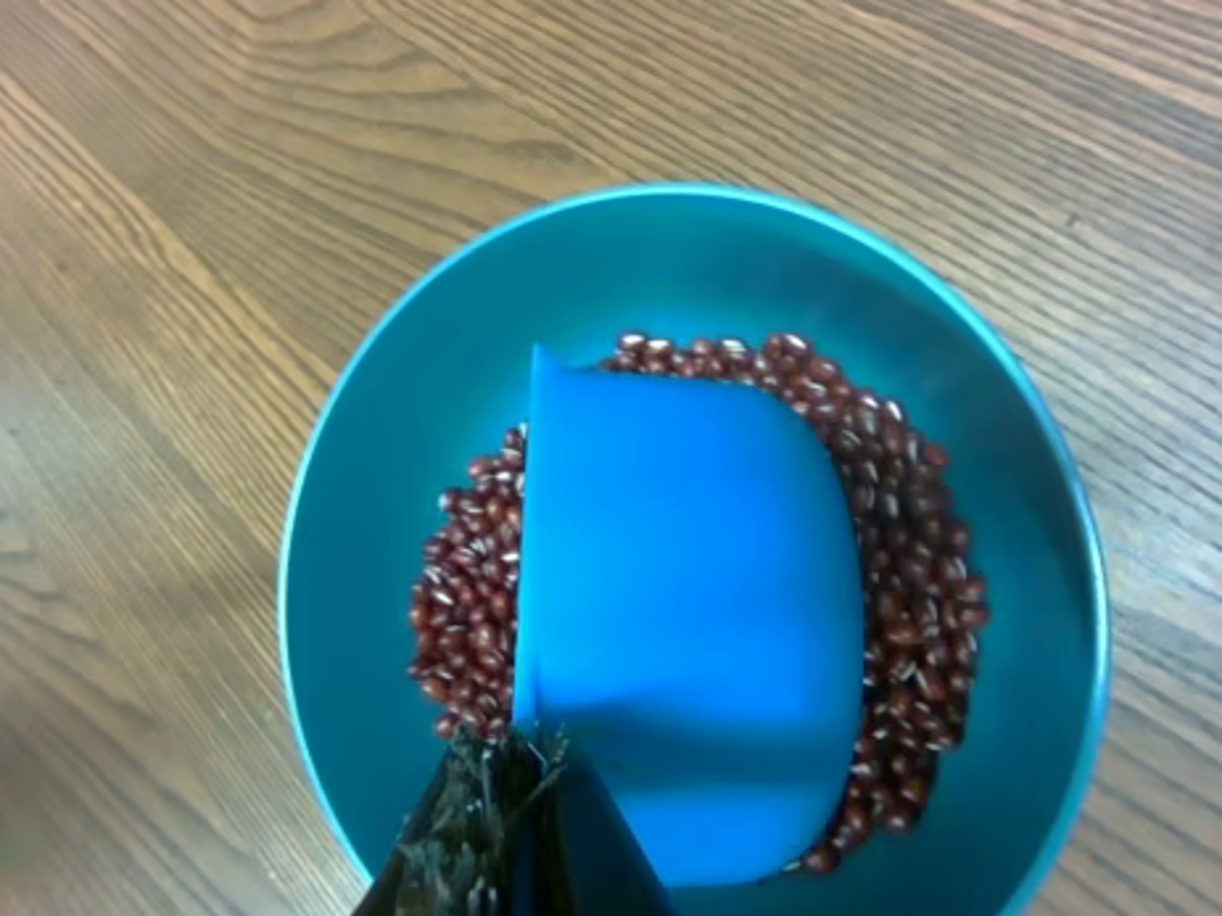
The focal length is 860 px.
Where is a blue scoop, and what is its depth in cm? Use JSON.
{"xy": [690, 597], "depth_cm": 10.7}
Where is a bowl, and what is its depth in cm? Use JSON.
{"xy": [684, 262], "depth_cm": 19.3}
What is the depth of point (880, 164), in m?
0.252
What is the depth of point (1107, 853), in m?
0.211
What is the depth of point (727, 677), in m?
0.107
